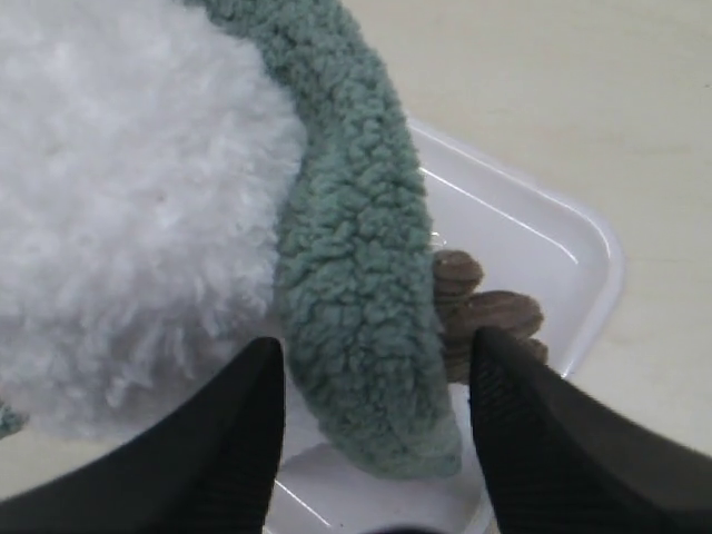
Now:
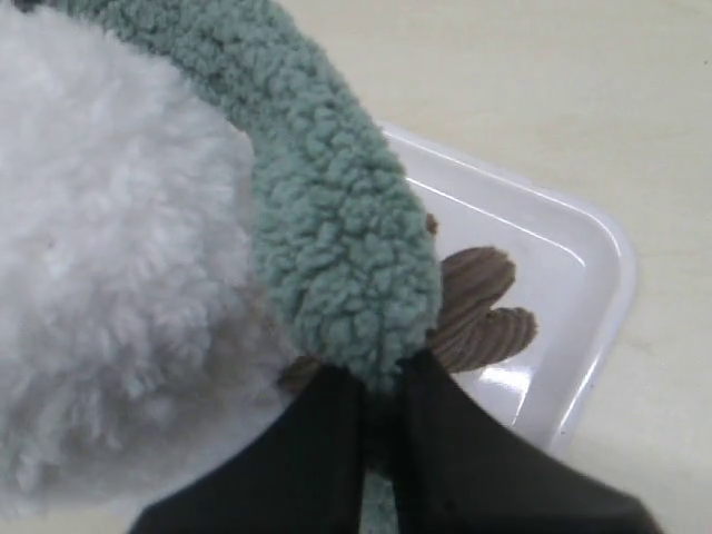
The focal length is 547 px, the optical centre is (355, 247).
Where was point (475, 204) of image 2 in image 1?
[483, 198]
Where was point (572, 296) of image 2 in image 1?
[563, 290]
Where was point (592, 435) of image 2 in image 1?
hidden
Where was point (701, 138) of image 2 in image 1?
[694, 158]
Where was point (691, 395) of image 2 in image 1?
[661, 388]
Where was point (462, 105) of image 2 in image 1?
[479, 105]
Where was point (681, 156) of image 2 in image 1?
[675, 172]
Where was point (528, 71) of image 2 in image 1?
[544, 80]
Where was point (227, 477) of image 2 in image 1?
on the gripper
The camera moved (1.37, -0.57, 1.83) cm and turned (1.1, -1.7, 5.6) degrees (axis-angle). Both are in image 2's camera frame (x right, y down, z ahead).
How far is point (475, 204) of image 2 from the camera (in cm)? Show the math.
Match in image 1: (483, 198)
Lens distortion: small
Without the rotation = (483, 198) rotated by (-1.1, 1.7, -5.6) degrees = (495, 195)
Parallax in x = 495 - 475 = 20 px
Pixels from centre = 495 - 355 = 140 px
Depth = (focal length * move right - pixels from centre * move ahead) / parallax = (547 * 1.37 - 140 * 1.83) / 20 = (749.39 - 256.2) / 20 = 493.19 / 20 = 24.7 cm
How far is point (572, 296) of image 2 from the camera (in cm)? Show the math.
Match in image 1: (563, 290)
Lens distortion: small
Without the rotation = (563, 290) rotated by (-1.1, 1.7, -5.6) degrees = (586, 280)
Parallax in y = 280 - 296 = -16 px
Pixels from centre = 280 - 247 = 33 px
Depth = (focal length * move down - pixels from centre * move ahead) / parallax = (547 * (-0.57) - 33 * 1.83) / (-16) = (-311.79 - 60.39) / (-16) = -372.18 / (-16) = 23.3 cm
